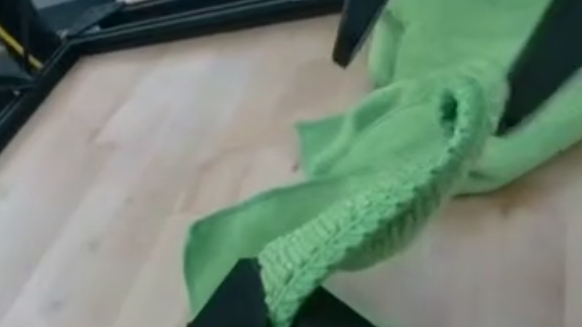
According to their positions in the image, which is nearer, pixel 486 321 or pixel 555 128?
pixel 486 321

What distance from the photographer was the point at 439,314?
10.41 inches

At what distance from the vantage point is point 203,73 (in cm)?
50.6

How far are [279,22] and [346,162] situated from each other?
0.795 ft

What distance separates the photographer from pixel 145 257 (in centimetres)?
35.1

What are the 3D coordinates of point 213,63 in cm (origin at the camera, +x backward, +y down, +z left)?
(-51.1, -9.4, 7.4)

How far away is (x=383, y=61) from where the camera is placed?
39.3cm

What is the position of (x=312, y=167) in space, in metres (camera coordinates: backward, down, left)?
(-0.350, 0.003, -0.012)

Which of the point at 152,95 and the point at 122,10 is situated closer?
the point at 152,95

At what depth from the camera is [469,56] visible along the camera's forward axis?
1.215 feet

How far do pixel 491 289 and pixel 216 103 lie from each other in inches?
10.74

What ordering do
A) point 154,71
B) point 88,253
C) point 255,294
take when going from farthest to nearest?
point 154,71, point 88,253, point 255,294

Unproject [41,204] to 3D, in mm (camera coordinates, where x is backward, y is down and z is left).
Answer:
(-434, 34, 210)

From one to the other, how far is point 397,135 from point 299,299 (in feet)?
0.811

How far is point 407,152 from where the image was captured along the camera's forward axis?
0.311 meters

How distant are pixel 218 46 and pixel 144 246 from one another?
0.811 ft

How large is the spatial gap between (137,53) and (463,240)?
42.2 centimetres

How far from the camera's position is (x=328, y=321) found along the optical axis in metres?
0.077

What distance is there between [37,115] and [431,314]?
0.467 m

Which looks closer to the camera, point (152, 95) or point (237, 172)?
point (237, 172)

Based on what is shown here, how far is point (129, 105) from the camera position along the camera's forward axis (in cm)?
50.9

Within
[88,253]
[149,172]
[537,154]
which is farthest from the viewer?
[149,172]

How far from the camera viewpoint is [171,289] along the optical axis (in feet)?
1.068
